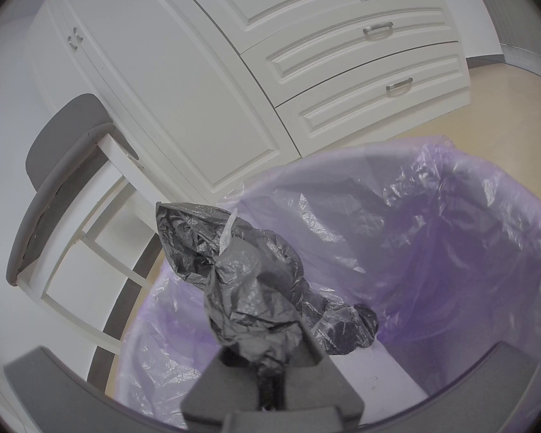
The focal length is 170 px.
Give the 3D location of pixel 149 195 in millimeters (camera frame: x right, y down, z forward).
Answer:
(-205, -36, 244)

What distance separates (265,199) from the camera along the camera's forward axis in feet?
0.444

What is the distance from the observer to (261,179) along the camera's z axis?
0.137 metres

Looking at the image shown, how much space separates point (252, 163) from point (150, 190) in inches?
14.55

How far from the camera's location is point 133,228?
0.836 metres

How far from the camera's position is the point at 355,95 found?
396 mm

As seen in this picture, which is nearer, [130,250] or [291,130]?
[291,130]

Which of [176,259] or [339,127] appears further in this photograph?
[339,127]

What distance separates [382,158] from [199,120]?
1.766ft

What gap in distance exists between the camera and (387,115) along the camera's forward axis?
0.420 m

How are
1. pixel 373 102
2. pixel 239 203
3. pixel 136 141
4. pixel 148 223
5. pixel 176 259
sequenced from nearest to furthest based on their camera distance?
pixel 176 259
pixel 239 203
pixel 373 102
pixel 136 141
pixel 148 223

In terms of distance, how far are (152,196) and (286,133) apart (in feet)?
1.348

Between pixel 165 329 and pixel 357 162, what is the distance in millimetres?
178

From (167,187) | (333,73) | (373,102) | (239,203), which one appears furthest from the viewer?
(167,187)

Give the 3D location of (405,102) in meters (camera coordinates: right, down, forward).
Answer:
(0.441, -0.367, 0.384)

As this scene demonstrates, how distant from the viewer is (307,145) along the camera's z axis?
19.96 inches

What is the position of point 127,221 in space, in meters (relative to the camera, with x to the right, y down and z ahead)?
(-0.868, 0.029, 0.817)

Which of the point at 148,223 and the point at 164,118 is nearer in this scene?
the point at 164,118

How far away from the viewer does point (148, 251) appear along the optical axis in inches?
34.32

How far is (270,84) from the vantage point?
39.1cm

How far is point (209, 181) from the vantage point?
23.46 inches

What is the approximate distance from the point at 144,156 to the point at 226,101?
37.9cm

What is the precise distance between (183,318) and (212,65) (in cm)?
56.6
